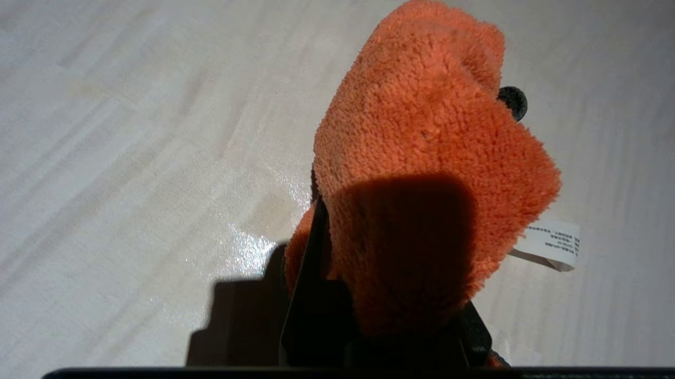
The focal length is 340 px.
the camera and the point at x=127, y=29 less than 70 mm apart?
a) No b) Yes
a) No

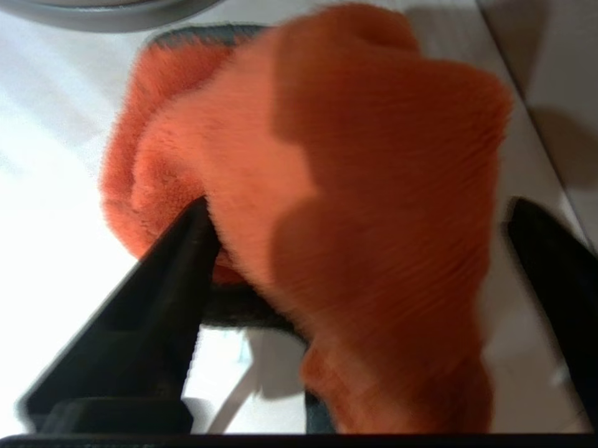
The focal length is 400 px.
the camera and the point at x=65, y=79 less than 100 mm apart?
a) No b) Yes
a) No

